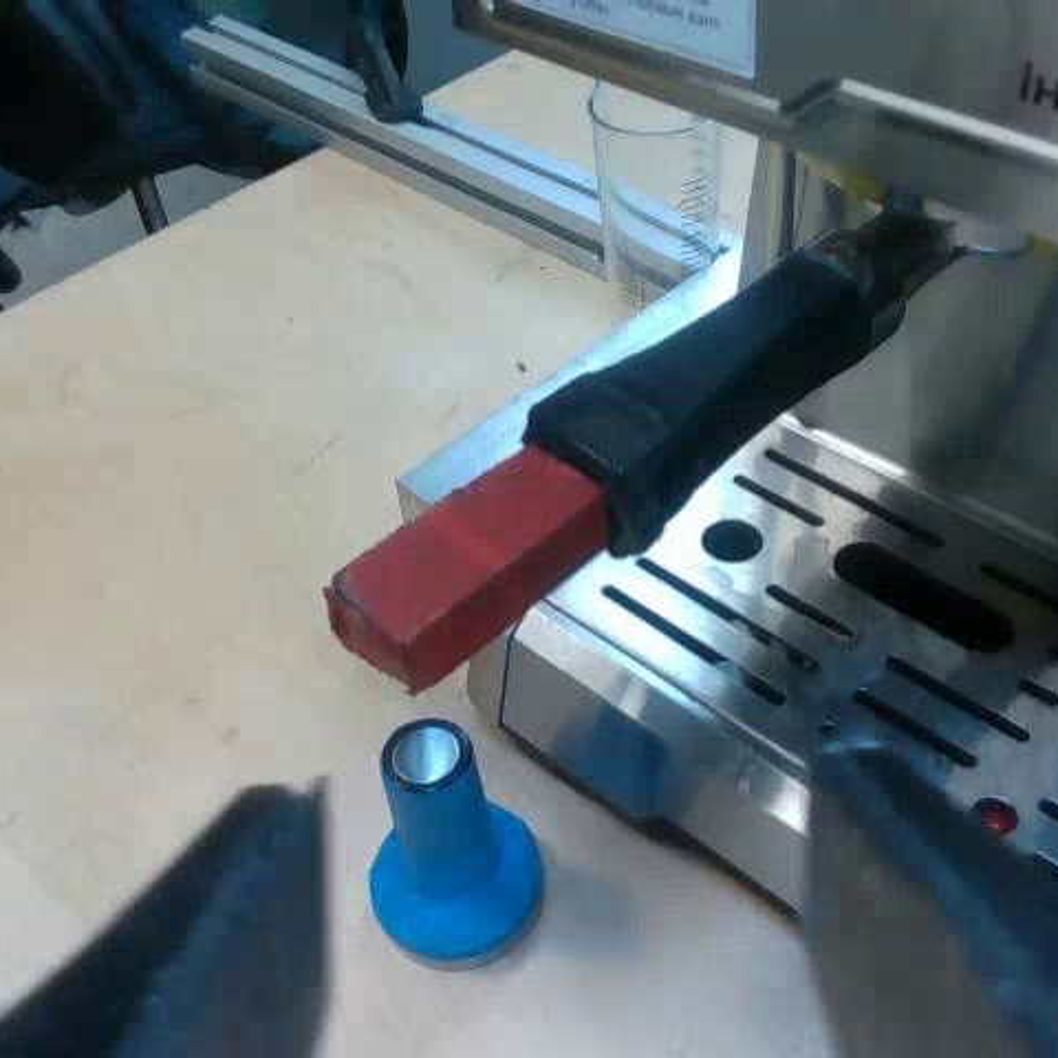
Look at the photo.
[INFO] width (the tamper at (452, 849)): 4.6 cm
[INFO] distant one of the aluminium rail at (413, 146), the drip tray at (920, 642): the aluminium rail
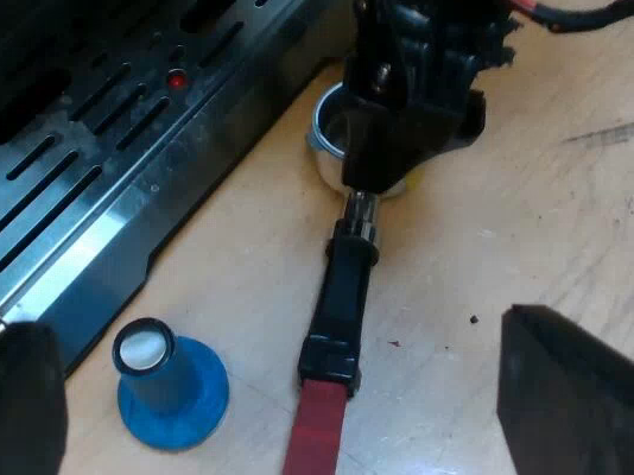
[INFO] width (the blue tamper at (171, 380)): 4.9 cm
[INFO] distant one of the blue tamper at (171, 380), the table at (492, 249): the table
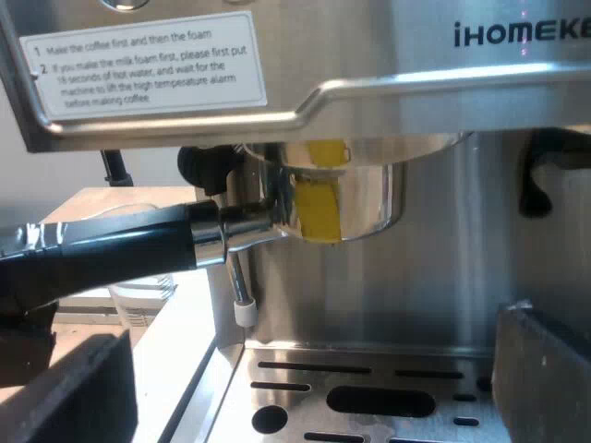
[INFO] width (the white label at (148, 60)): 2.6 cm
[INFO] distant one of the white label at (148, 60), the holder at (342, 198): the holder
